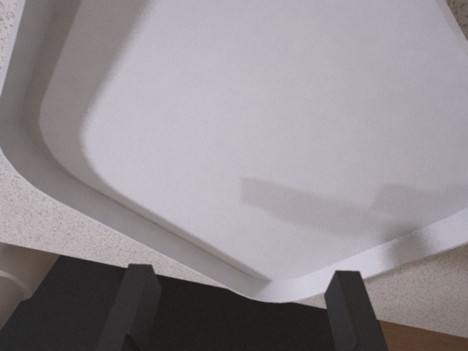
Question: how much further does the gripper need to advance to be level with the tray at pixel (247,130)
Give it in inches. Round it.
Answer: Roughly 3 inches

Question: Does the direction the gripper faces take it within 0.6 inches of the tray? Return a boolean.
Answer: False

Question: How far forward must the end effector still travel before its fingertips come level with the spot at pixel (398,28), in inches? Round it.
Answer: Roughly 3 inches

Question: How far to the left or right of where the gripper is pointing is the spot at pixel (422,133), in inches? Round it.
Answer: 4 inches to the right

